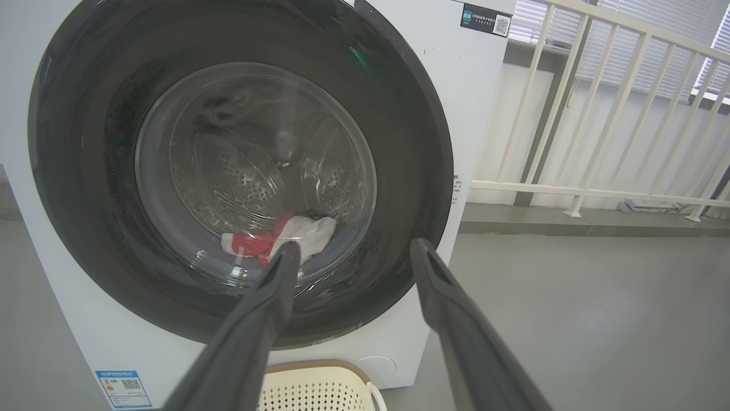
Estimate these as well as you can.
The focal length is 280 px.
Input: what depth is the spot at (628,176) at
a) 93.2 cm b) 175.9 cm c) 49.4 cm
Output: b)
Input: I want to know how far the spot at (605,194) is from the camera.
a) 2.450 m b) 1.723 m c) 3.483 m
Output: b)
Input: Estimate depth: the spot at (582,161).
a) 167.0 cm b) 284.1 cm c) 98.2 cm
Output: a)
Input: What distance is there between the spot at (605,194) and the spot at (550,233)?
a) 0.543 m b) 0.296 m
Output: a)
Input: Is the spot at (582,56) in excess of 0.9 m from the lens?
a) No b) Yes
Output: b)
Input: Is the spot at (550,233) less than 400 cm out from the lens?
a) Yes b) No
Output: a)
